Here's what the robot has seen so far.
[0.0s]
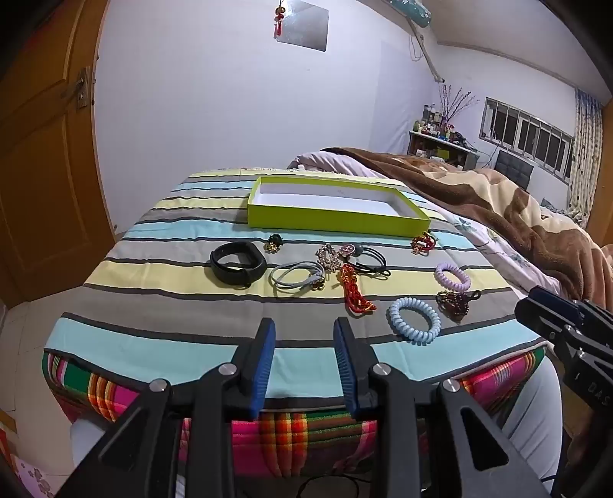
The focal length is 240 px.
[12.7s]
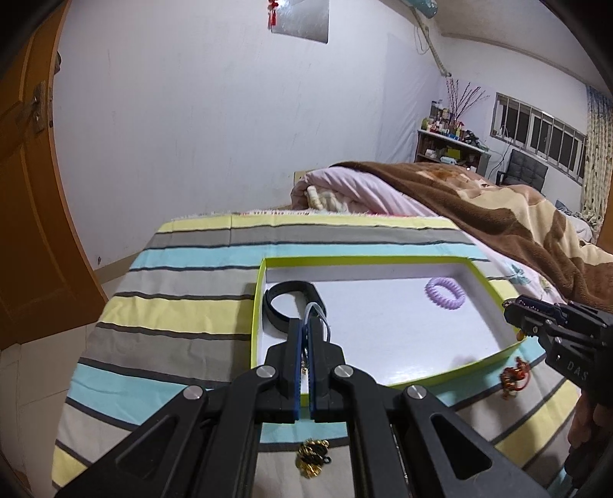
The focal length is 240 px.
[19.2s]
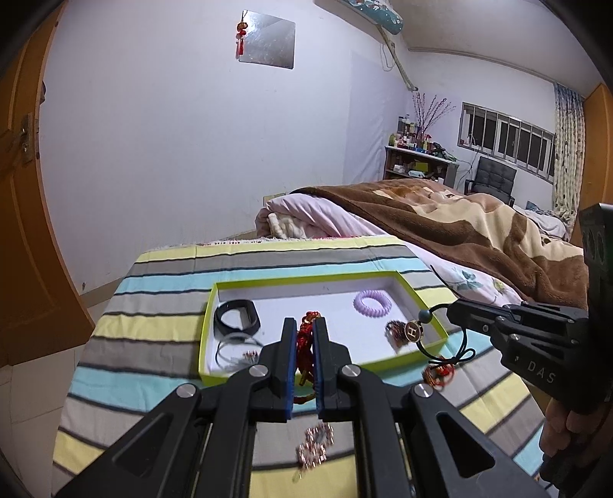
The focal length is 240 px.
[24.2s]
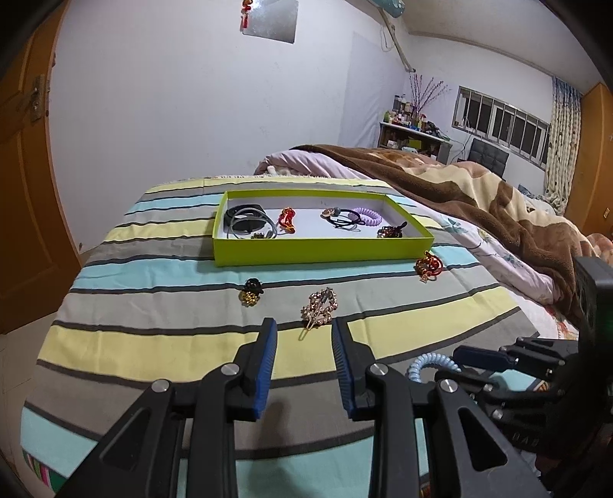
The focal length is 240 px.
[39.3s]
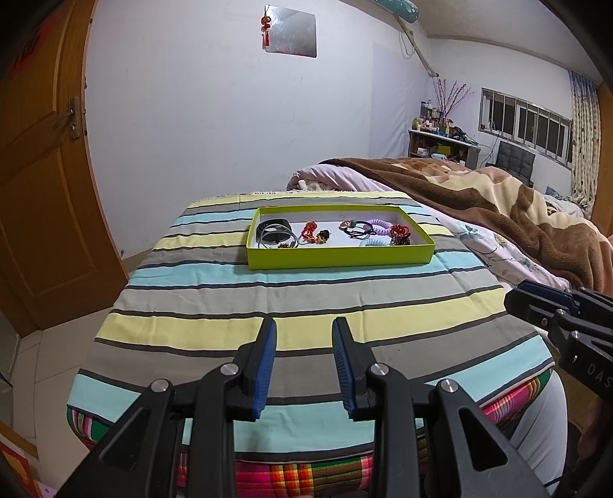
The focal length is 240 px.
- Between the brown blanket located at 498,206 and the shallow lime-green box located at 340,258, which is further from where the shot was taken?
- The brown blanket.
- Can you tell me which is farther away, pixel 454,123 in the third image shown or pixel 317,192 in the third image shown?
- Pixel 454,123 in the third image shown.
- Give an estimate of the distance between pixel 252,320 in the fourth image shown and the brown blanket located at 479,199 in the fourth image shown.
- 923 millimetres.
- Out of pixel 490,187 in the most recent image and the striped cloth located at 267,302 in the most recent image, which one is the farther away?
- Pixel 490,187 in the most recent image.
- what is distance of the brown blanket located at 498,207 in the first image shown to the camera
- 673 millimetres.
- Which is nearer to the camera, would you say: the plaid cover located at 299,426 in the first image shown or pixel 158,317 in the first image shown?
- The plaid cover located at 299,426 in the first image shown.
